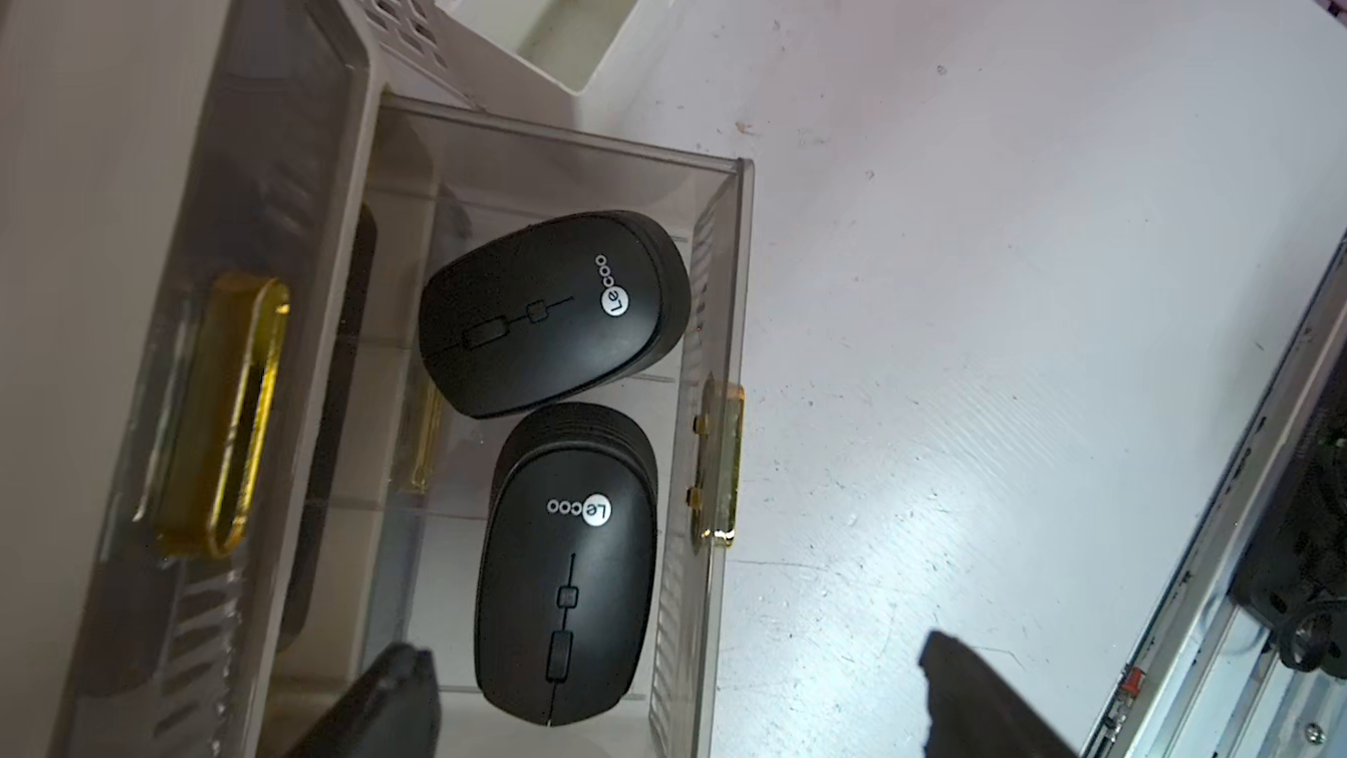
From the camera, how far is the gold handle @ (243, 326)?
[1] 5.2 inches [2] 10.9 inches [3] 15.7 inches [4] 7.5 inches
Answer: 1
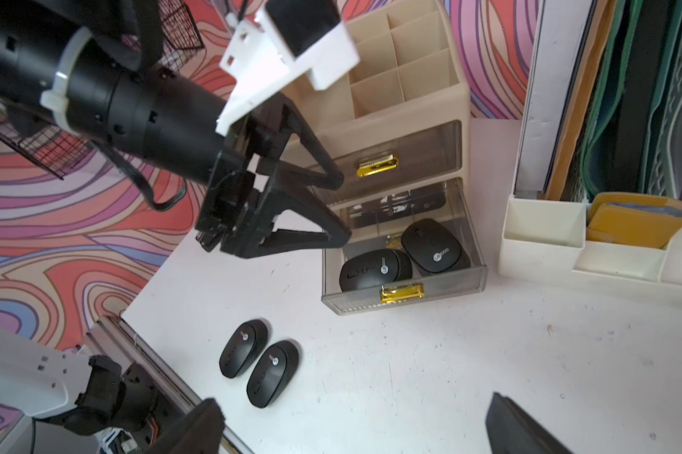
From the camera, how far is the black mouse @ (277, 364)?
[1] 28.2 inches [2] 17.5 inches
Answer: 2
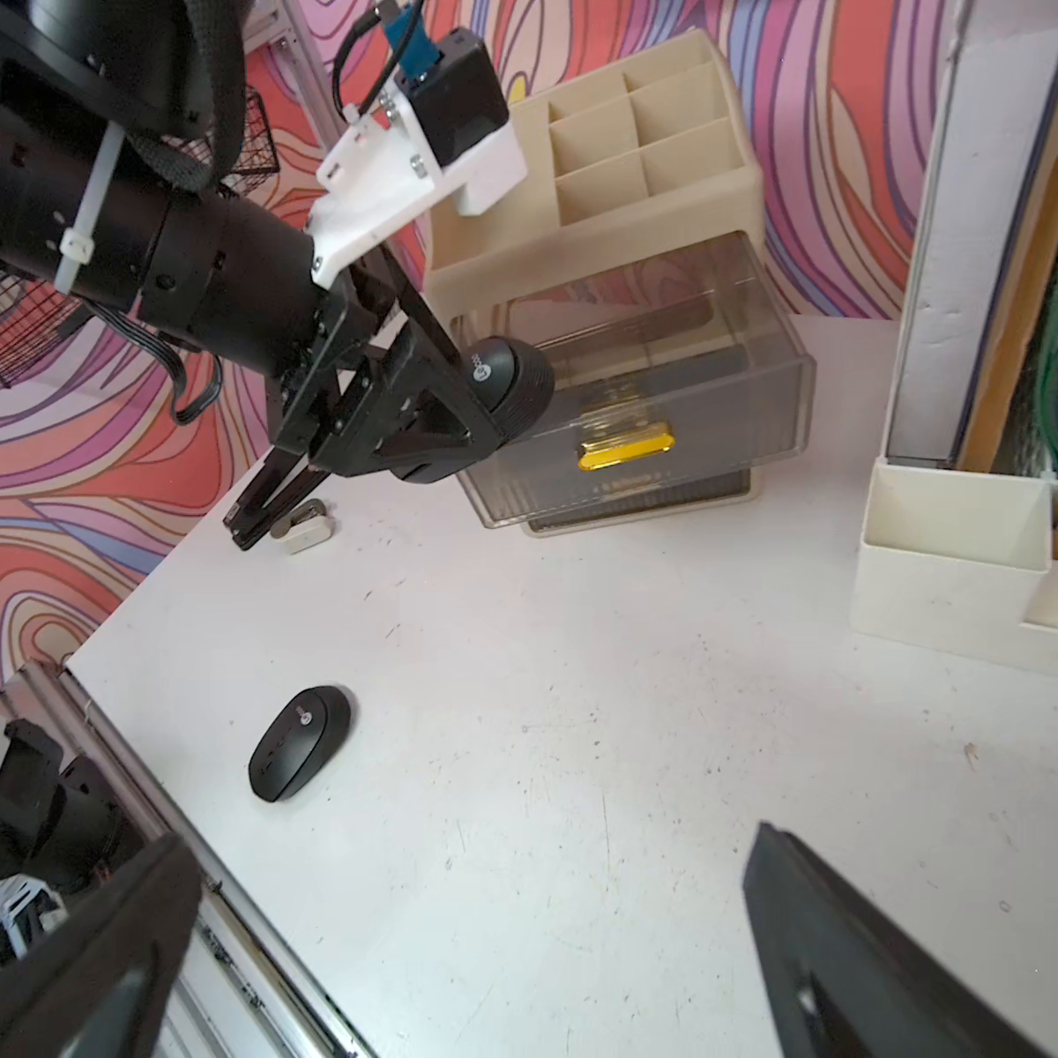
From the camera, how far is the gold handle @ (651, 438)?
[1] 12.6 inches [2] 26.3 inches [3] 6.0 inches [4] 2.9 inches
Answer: 1
